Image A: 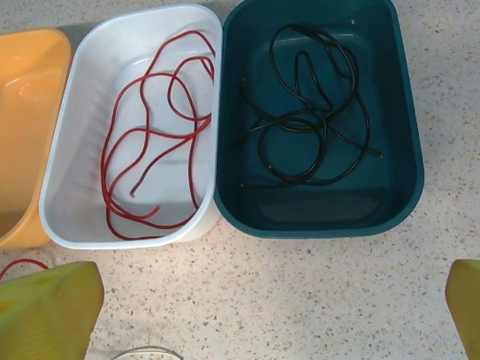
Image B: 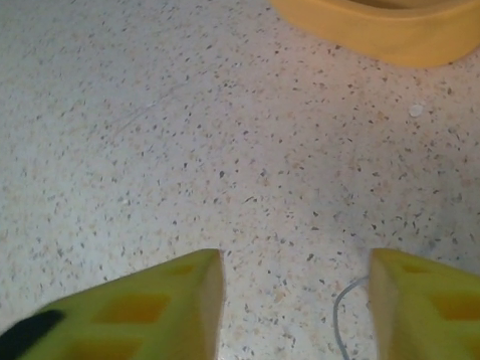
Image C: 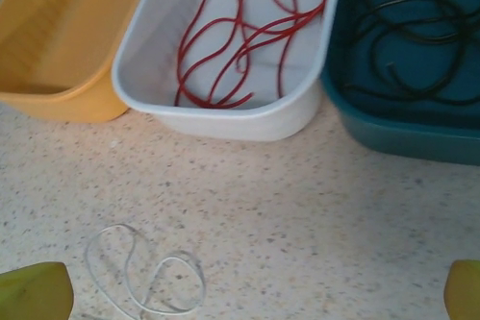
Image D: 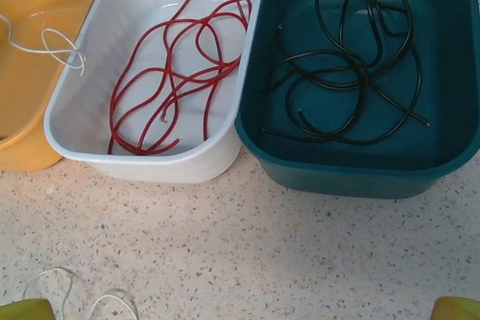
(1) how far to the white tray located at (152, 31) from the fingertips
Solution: Distance from the fingertips to the white tray located at (152, 31): 38 centimetres.
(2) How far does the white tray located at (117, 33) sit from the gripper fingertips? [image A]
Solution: Distance from the claw tips to the white tray located at (117, 33) is estimated at 37 centimetres.
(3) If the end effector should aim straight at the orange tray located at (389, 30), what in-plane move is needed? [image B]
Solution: Aligning the claw with the orange tray located at (389, 30) in the gripper frame takes 4 centimetres to the right and 3 centimetres up.
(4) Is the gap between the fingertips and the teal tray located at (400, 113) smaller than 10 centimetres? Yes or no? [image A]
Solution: No.
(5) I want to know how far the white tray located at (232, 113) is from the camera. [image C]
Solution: From the lens, the white tray located at (232, 113) is about 24 centimetres away.
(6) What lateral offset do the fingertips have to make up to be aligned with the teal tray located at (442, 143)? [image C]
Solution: The side offset from the fingertips to the teal tray located at (442, 143) works out to 11 centimetres to the right.
